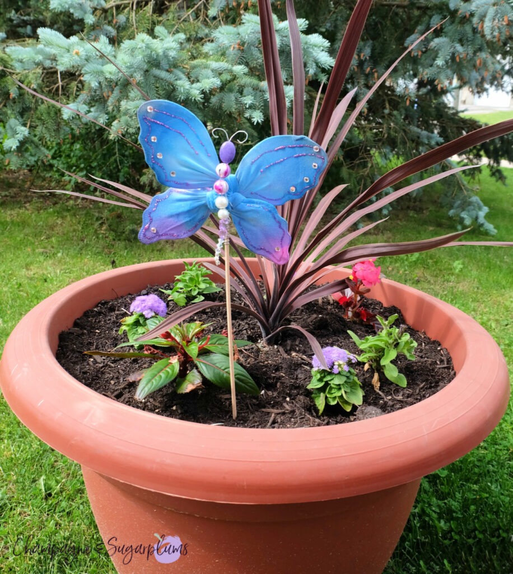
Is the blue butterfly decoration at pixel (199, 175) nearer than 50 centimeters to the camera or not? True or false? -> false
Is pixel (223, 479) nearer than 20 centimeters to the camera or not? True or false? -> false
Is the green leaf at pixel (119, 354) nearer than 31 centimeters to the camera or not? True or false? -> false
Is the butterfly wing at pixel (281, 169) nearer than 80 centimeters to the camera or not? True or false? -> true
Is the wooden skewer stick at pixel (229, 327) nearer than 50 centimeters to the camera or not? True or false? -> false
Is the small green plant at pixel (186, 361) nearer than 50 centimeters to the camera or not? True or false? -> false
